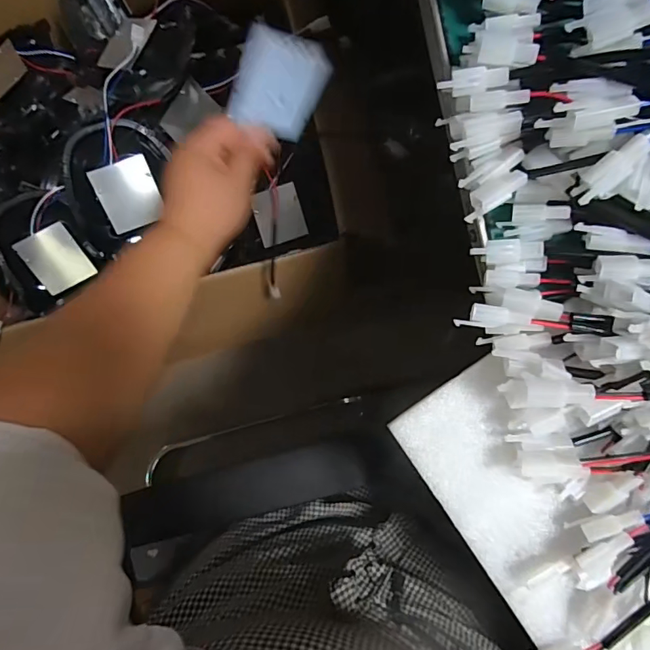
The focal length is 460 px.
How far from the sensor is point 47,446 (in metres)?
0.255

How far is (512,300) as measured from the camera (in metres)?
0.242

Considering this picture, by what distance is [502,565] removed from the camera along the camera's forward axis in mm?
257

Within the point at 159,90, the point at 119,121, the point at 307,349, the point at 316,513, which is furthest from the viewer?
the point at 307,349

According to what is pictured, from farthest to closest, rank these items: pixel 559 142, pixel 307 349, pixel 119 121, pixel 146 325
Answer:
pixel 307 349, pixel 119 121, pixel 146 325, pixel 559 142

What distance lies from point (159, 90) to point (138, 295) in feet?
1.142

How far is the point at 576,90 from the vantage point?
240 millimetres

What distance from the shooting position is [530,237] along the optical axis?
0.272 metres

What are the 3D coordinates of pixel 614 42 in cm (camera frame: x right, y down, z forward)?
(14.5, -14.1, 23.4)

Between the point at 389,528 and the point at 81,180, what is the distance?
474 mm

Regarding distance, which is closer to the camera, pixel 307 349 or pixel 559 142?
pixel 559 142

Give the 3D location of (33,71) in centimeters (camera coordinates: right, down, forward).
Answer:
(-40.1, -34.7, 64.4)

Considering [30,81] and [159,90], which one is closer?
[159,90]

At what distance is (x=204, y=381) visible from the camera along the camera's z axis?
3.327 feet

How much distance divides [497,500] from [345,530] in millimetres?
165

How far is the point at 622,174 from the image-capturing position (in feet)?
0.727

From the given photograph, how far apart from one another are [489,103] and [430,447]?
0.623 feet

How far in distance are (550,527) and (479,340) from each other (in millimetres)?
113

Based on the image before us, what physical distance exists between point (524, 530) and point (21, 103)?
0.776 metres

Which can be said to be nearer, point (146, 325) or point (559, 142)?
point (559, 142)

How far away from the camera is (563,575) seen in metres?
0.253

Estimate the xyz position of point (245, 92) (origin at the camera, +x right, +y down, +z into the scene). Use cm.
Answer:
(-6.1, -17.9, 36.1)

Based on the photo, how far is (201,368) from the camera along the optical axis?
1001 mm
